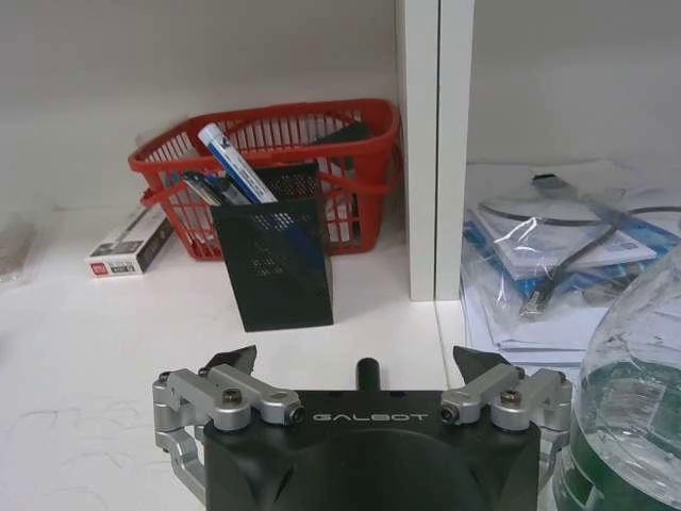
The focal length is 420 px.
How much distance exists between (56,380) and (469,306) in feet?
1.04

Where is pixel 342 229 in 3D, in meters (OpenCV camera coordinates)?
(0.006, -0.028, 0.390)

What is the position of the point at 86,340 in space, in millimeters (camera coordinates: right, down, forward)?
(-208, 68, 347)

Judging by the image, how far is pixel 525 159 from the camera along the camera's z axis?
1.672 ft

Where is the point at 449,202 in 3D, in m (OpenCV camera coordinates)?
(0.080, -0.040, 0.291)

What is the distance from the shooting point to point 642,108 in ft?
1.52

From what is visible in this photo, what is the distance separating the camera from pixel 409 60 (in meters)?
0.24

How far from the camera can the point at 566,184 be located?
1.344 feet

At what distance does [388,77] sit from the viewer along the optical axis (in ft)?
1.54

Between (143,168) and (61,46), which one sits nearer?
(143,168)

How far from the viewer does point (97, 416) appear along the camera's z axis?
0.28 metres

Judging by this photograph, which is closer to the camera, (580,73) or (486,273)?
(486,273)

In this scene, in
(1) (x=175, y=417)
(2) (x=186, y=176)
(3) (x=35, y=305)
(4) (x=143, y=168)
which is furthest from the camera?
(3) (x=35, y=305)

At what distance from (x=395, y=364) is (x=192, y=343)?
6.31 inches

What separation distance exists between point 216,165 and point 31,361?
217 mm

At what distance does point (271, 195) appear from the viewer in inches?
12.80

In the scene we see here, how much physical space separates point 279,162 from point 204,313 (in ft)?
0.47

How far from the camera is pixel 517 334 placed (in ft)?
0.91

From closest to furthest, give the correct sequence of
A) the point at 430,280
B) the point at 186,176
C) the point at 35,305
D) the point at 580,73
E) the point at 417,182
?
the point at 186,176 → the point at 417,182 → the point at 430,280 → the point at 35,305 → the point at 580,73

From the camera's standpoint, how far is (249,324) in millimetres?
327

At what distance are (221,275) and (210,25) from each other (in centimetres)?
27.9

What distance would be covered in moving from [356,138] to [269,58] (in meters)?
0.14

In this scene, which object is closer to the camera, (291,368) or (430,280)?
(291,368)
